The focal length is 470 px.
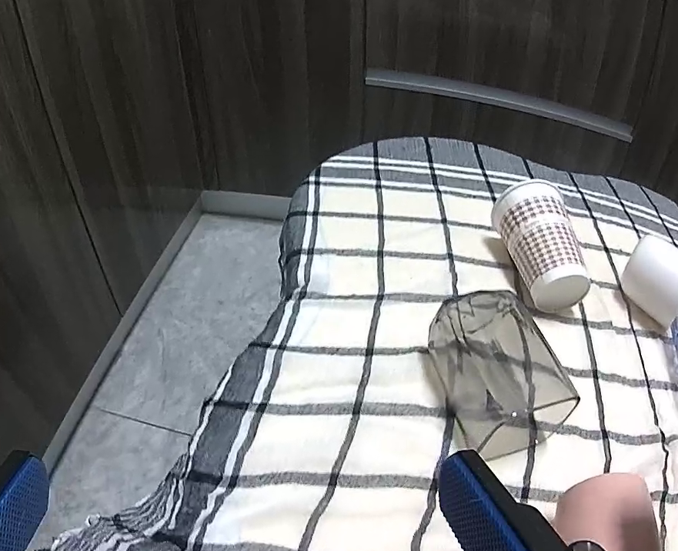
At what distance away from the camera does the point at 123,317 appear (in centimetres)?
86.8

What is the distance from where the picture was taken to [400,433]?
11.13 inches

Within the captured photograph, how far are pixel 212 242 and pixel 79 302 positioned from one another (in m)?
0.49

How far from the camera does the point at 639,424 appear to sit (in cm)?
29.6

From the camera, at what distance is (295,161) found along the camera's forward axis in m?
1.08

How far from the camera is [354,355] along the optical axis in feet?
1.07

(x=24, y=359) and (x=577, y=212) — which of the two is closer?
(x=577, y=212)

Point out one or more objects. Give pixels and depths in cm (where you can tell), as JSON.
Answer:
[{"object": "white cup", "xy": [657, 280]}, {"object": "brown-checked paper cup", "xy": [542, 257], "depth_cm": 35.3}]

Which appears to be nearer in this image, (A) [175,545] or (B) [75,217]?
(A) [175,545]

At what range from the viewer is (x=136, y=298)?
2.954 ft

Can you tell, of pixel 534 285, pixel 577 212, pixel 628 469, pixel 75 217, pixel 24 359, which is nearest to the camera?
pixel 628 469

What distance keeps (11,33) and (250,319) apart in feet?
2.38

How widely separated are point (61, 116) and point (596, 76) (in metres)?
0.97

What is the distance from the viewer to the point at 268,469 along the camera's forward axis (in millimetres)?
257

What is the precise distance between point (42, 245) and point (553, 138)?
98.3 cm

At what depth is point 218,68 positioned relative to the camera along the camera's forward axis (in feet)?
3.07

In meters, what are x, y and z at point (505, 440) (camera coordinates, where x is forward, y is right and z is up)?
(0.281, 0.112, -0.102)

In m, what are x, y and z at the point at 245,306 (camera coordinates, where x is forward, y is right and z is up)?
(1.017, -0.203, -0.068)
